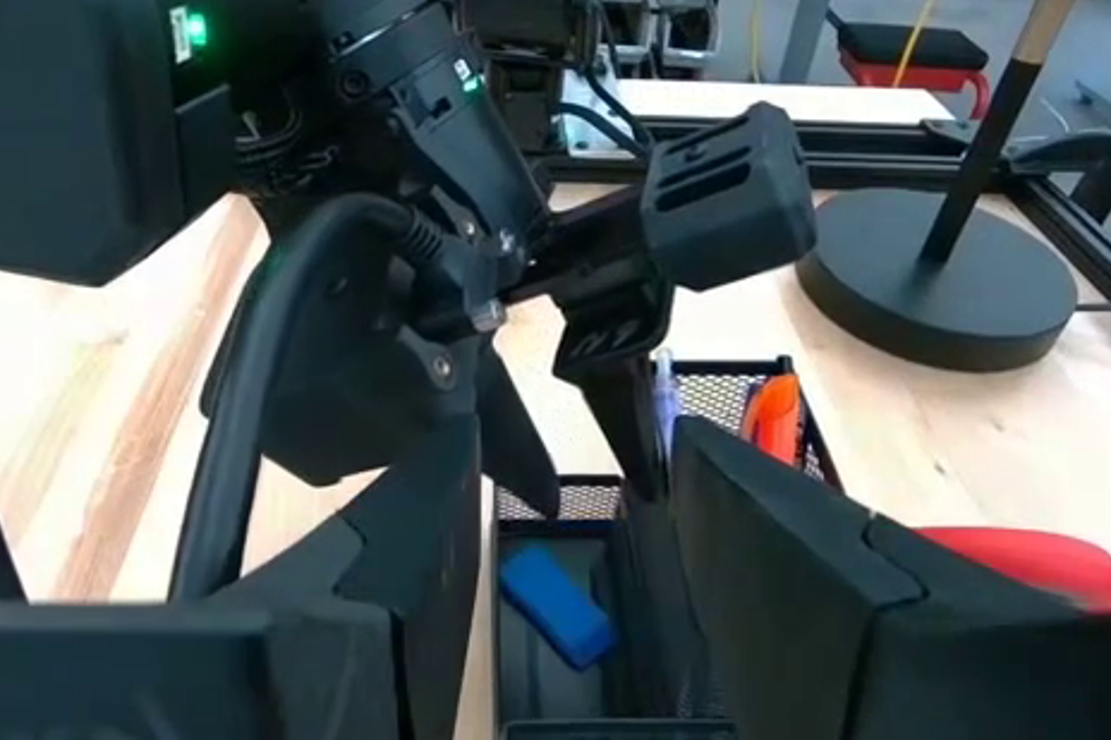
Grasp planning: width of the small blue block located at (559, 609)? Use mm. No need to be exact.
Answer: 22
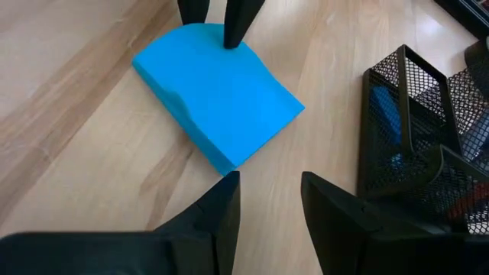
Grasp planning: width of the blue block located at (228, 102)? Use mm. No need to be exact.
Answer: 75
